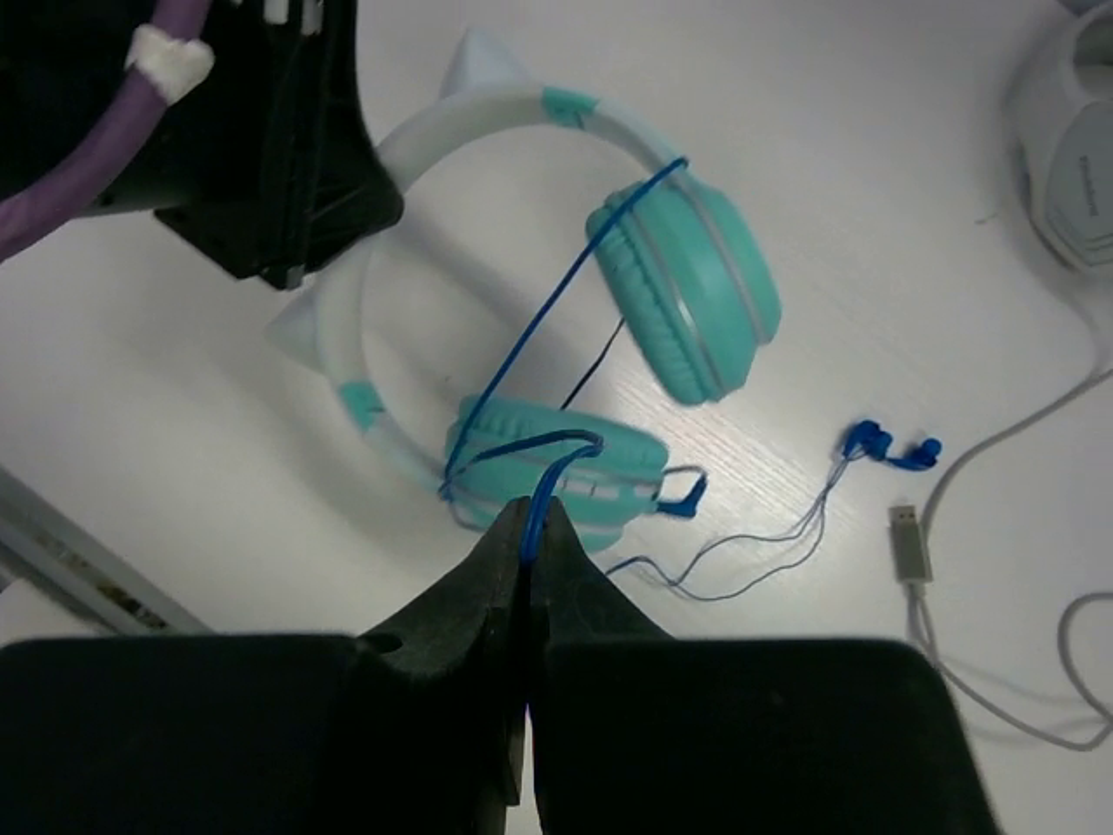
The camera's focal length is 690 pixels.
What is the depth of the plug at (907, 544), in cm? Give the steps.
Physical size ~ 4.6 cm
Endpoints: (901, 507), (914, 582)
Apparent size = sqrt((914 - 901)**2 + (582 - 507)**2) = 76 px
Distance from the camera = focal length * physical size / apparent size = 690 * 4.6 / 76 = 41.8 cm
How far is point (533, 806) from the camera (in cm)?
6.7
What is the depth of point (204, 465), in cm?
38.3
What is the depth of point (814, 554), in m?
0.42
